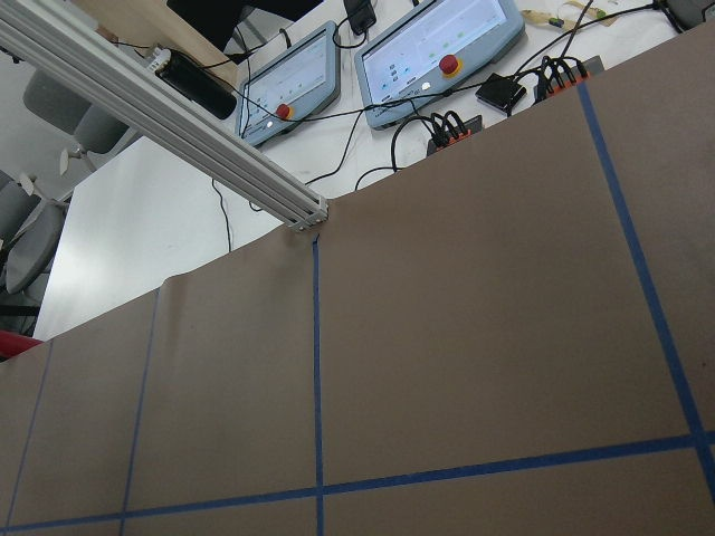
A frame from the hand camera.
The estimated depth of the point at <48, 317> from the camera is 150.9 centimetres.
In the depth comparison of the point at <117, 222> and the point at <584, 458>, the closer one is the point at <584, 458>.
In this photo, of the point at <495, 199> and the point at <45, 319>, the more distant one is the point at <45, 319>.
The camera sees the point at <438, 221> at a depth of 64.4 centimetres.
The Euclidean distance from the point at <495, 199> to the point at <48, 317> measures 141.7 centimetres.
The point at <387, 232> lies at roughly 69.0 centimetres from the camera.
